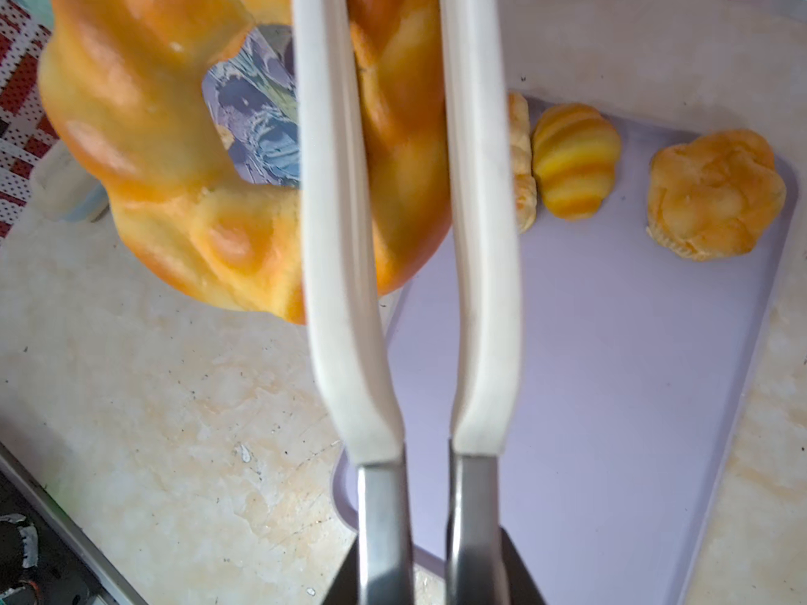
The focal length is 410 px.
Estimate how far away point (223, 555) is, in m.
0.370
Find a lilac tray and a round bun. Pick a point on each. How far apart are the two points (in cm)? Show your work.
Lilac tray: pixel (644, 325), depth ≈ 32.1 cm
Round bun: pixel (718, 185), depth ≈ 28.6 cm
Gap across the image ≈ 9.7 cm
Depth gap = 32.1 - 28.6 = 3.5 cm
Distance = √(gap across the image² + depth gap²) = √(9.7² + 3.5²) = 10.3 cm
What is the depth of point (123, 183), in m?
0.100
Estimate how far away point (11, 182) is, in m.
0.526
